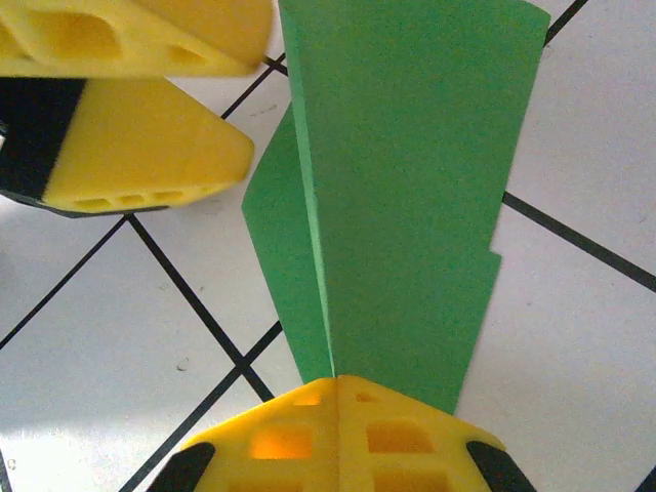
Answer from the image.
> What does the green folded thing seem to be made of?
It looks like it is made of paper or thin card.
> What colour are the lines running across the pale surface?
Black
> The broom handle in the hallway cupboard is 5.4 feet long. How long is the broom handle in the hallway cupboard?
The broom handle is 5.4 feet long.
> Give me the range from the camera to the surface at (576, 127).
about 5.2 inches
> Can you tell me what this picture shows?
A folded green sheet sits at the tips of yellow gripper fingers above a white surface with black lines, with more yellow and black gripper-like parts at the upper left.
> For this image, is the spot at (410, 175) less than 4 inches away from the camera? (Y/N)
N
